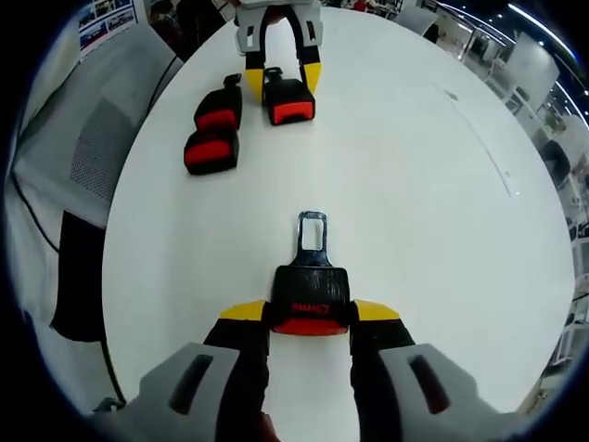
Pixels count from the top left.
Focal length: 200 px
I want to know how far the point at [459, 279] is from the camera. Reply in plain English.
The distance from the camera to the point at [459, 279] comes out to 140 mm.
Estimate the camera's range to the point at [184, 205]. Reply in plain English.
The camera depth at the point at [184, 205] is 169 mm.
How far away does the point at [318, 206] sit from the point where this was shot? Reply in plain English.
The point at [318, 206] appears at a camera distance of 169 mm.
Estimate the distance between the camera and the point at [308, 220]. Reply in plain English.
From where the picture was taken, the point at [308, 220] is about 156 mm away.
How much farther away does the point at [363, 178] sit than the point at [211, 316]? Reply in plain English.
The depth of the point at [363, 178] minus the depth of the point at [211, 316] comes out to 51 mm.
